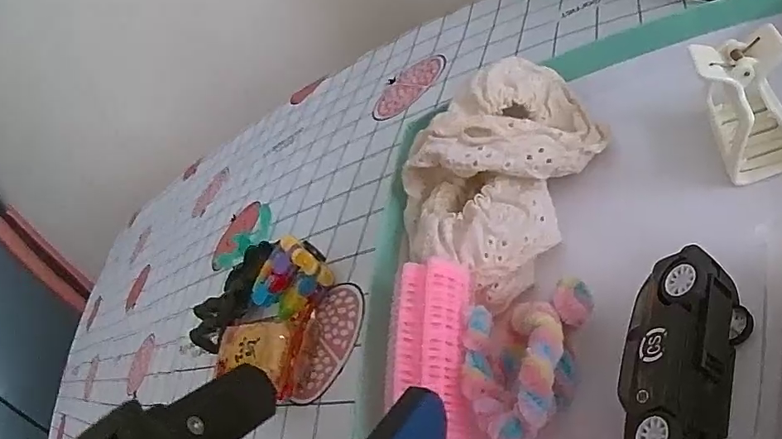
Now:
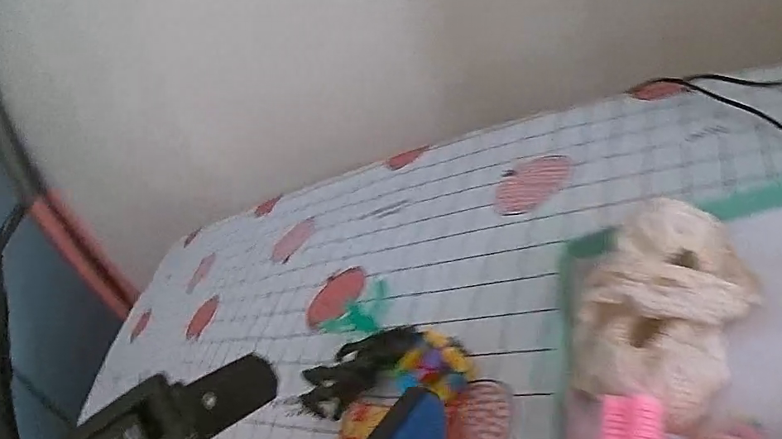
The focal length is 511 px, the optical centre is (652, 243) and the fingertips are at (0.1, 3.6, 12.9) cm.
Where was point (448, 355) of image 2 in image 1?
[298, 258]
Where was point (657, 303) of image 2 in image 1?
[468, 156]
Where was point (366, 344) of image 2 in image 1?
[239, 267]
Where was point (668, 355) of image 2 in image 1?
[478, 215]
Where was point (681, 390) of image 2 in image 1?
[493, 255]
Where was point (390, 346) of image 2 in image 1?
[257, 264]
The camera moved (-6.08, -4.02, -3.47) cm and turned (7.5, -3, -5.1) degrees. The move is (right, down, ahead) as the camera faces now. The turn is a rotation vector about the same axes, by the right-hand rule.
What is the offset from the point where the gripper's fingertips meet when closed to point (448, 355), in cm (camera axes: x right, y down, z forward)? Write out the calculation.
Match in image 1: (298, 258)
Lens distortion: too large to triangulate
Depth: about 25.7 cm
Right of the camera: about -11.0 cm
Down from the camera: about 6.1 cm
From the fingertips = (right, down, depth) - fingertips = (-11.0, 6.1, 25.7) - (0.1, 3.6, 12.9) = (-11.1, 2.5, 12.8) cm
Between the fingers? no
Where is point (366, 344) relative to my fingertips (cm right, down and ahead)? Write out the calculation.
Match in image 1: (239, 267)
Lens distortion: too large to triangulate
Depth: about 28.5 cm
Right of the camera: about -18.2 cm
Down from the camera: about 6.4 cm
From the fingertips = (right, down, depth) - fingertips = (-18.2, 6.4, 28.5) - (0.1, 3.6, 12.9) = (-18.3, 2.8, 15.6) cm
Between the fingers? no
